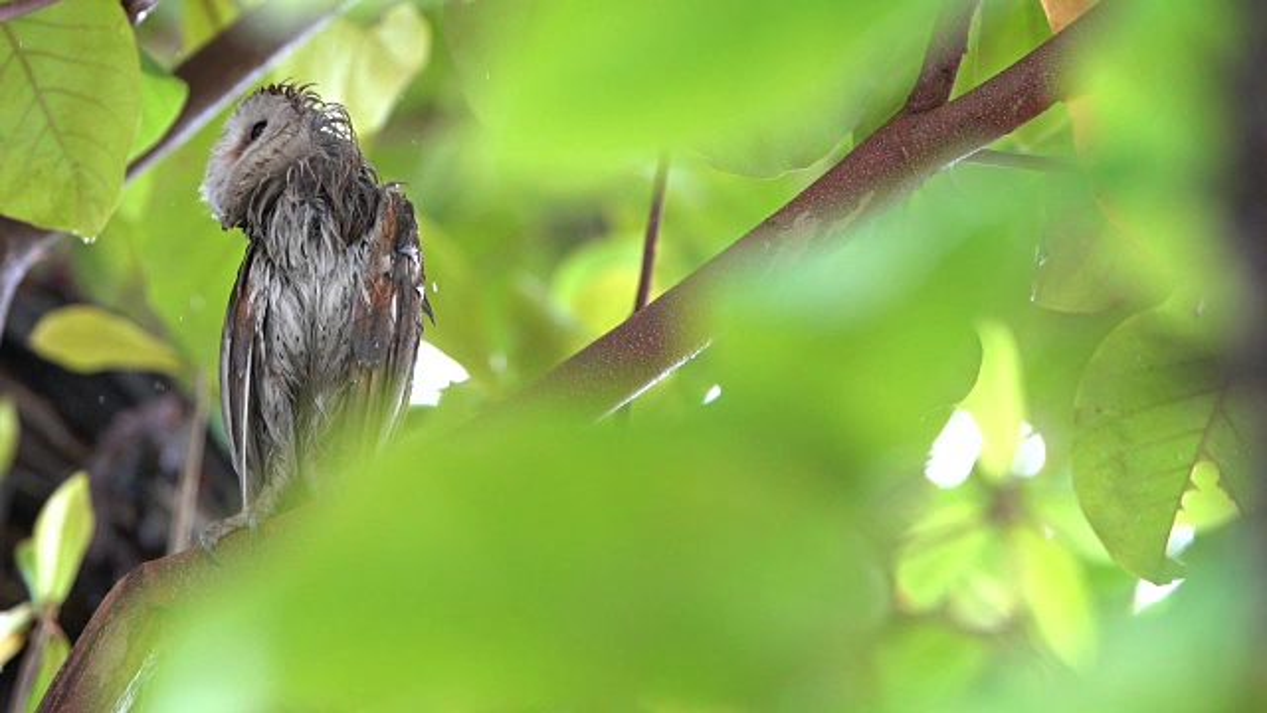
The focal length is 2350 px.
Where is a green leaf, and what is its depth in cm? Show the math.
Pixel: (1153, 430)
Edges: (1125, 567), (1180, 304)
Size in the image = sqrt((1180 - 1125)**2 + (567 - 304)**2) = 269 px
Actual size ~ 16.3 cm
Distance = focal length * actual size / size in the image = 2350 * 16.3 / 269 = 142.4 cm
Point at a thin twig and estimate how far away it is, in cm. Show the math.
Pixel: (189, 474)
Edges: (175, 553), (204, 377)
Size in the image = sqrt((204 - 175)**2 + (553 - 377)**2) = 178 px
Actual size ~ 16.2 cm
Distance = focal length * actual size / size in the image = 2350 * 16.2 / 178 = 213.9 cm
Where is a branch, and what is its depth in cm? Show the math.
Pixel: (652, 232)
Edges: (638, 309), (664, 155)
Size in the image = sqrt((664 - 638)**2 + (309 - 155)**2) = 156 px
Actual size ~ 11.4 cm
Distance = focal length * actual size / size in the image = 2350 * 11.4 / 156 = 171.7 cm
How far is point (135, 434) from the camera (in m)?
2.714
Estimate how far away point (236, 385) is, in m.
1.995
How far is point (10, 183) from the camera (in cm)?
167.5
